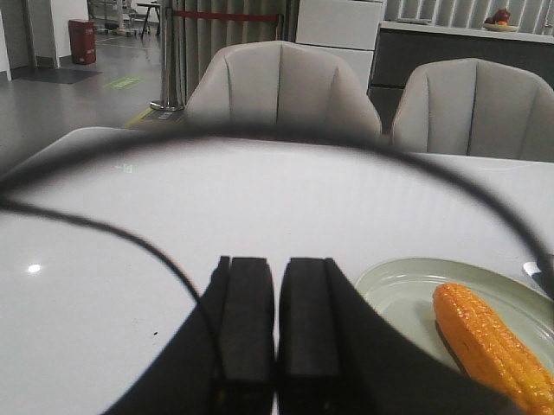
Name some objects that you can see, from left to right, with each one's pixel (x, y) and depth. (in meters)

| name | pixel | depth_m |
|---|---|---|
| beige chair | [277, 82] | 1.136 |
| light green plate | [400, 290] | 0.415 |
| beige chair | [479, 107] | 1.156 |

